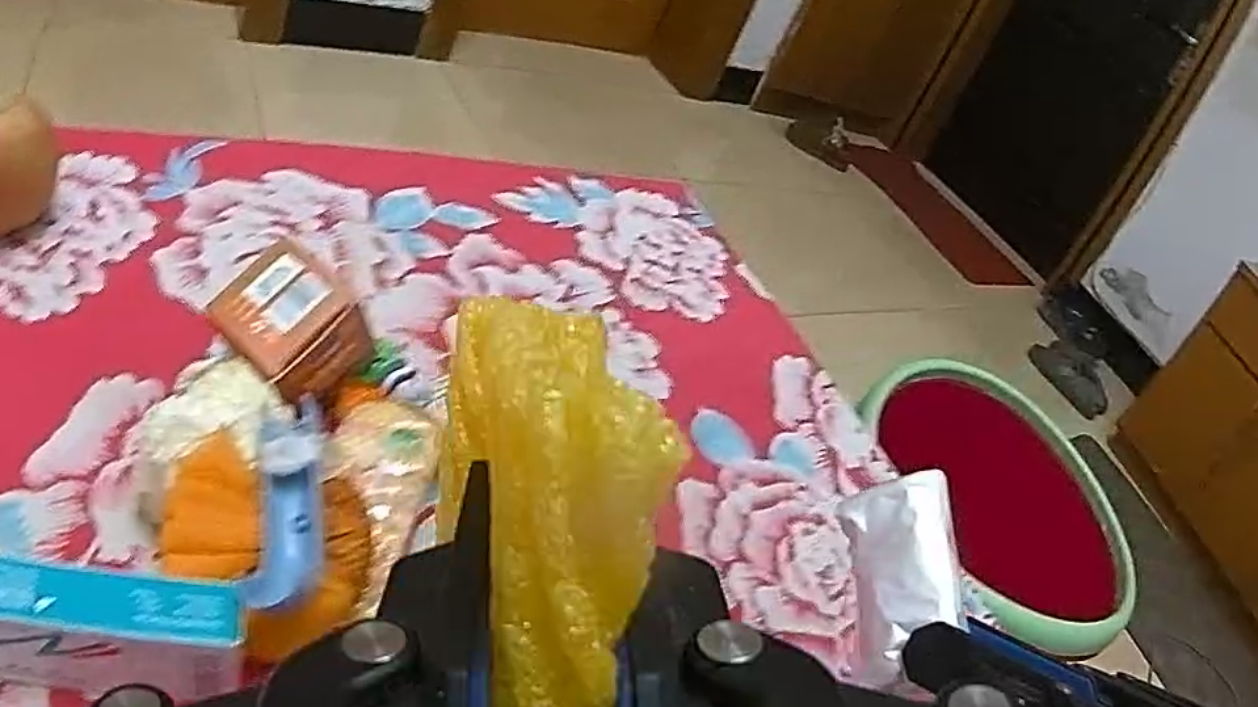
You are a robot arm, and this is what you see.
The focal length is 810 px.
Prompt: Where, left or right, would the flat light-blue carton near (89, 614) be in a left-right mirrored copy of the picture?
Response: right

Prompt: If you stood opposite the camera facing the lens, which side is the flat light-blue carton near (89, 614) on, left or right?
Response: right

